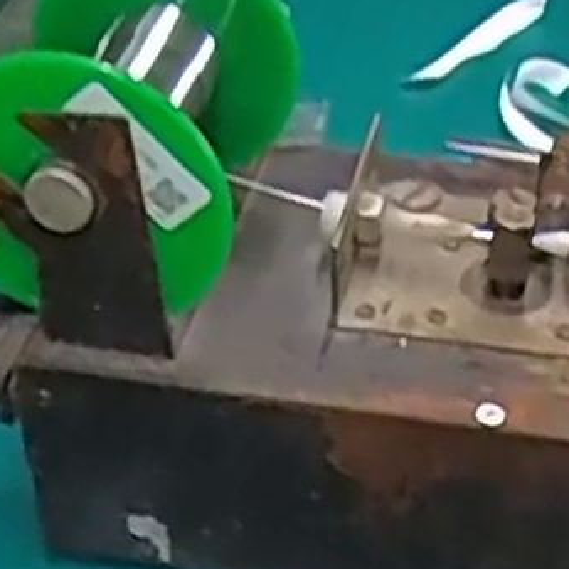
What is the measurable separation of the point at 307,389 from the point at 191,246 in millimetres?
42

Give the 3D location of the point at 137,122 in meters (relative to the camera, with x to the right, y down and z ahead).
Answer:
(-0.030, -0.034, 0.280)

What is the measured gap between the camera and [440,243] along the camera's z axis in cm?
34.5

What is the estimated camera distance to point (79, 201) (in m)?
0.288

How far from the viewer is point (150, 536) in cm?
34.1

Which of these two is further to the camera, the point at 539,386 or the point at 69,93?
the point at 539,386

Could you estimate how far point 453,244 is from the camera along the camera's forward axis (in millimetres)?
345

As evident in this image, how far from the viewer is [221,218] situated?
0.290 meters

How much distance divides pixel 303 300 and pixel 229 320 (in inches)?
0.80

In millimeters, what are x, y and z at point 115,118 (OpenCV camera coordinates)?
(-35, -34, 279)

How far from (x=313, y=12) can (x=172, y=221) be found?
524mm

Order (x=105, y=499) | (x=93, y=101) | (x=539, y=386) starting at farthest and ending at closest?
1. (x=105, y=499)
2. (x=539, y=386)
3. (x=93, y=101)

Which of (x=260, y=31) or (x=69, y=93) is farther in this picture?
(x=260, y=31)

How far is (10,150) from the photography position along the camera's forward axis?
288 millimetres

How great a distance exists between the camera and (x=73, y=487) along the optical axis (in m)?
0.337

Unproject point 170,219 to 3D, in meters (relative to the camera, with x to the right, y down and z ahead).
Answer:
(-0.024, -0.014, 0.292)

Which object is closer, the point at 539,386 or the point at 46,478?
the point at 539,386

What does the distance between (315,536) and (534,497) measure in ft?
0.184

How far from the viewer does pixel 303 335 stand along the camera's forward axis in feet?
1.057

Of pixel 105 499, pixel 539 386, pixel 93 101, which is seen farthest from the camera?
pixel 105 499

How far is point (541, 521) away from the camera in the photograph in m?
0.309

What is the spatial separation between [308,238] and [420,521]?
0.080 m

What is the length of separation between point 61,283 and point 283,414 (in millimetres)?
59
